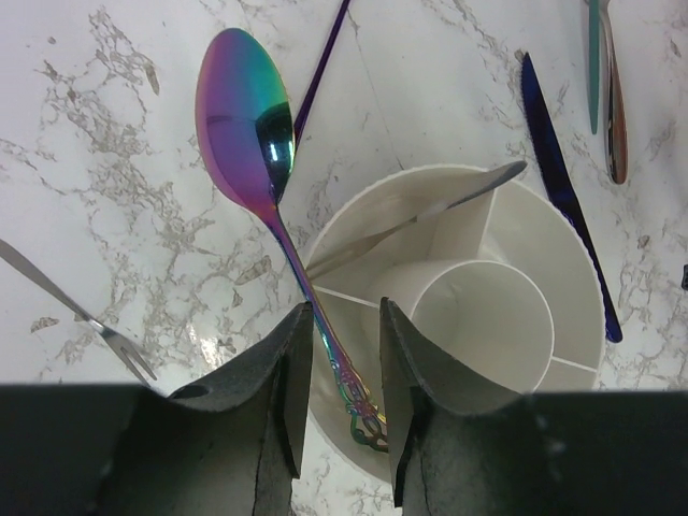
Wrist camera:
the iridescent purple spoon @ (244, 129) left/right of gripper: left
